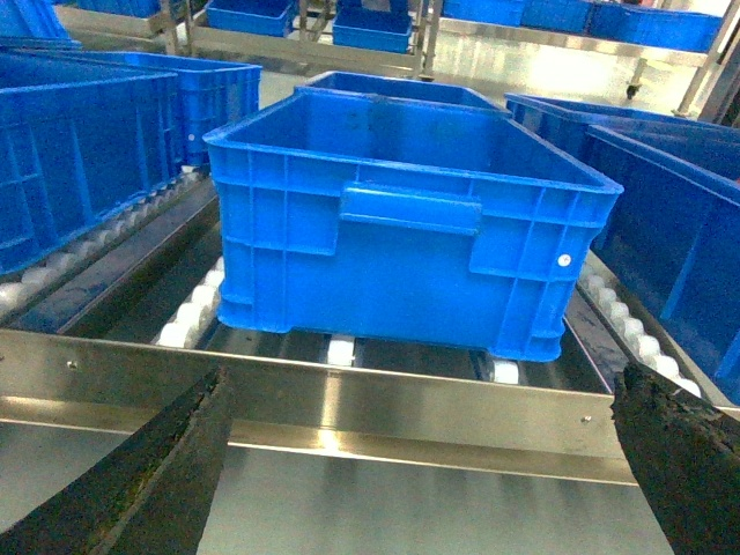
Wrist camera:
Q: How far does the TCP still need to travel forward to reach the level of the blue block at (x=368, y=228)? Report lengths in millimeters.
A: 256 millimeters.
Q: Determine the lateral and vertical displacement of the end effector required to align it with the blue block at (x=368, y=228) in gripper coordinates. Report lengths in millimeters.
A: Left: 20 millimeters, down: 70 millimeters.
